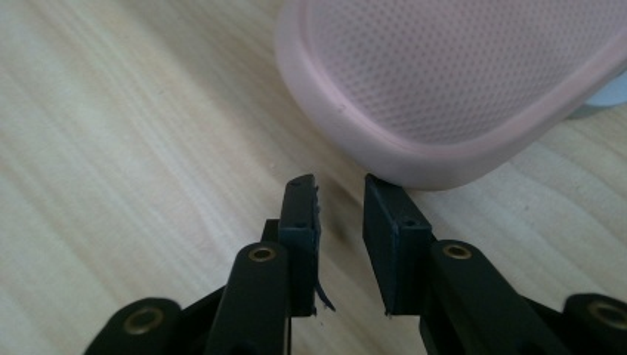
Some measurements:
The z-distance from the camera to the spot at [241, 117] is 127 millimetres.
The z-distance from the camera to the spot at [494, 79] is 93 millimetres.
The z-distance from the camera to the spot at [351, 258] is 121 millimetres.
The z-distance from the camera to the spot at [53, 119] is 127 millimetres.
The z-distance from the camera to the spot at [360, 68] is 70 millimetres.
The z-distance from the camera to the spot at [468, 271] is 61 millimetres.
